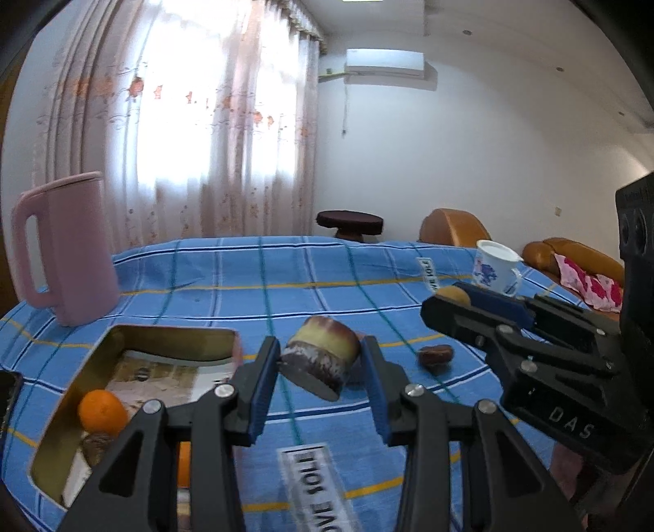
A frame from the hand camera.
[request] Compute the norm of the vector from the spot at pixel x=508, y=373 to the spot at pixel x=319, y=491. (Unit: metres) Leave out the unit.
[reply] 0.141
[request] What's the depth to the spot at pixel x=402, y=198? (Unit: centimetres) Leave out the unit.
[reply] 234.4
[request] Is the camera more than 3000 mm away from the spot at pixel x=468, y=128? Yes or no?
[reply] No
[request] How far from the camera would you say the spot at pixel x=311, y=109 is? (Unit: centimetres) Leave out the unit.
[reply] 204.5
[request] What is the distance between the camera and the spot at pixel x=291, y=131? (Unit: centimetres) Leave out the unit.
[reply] 189.1
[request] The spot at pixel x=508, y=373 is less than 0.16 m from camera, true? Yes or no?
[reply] Yes
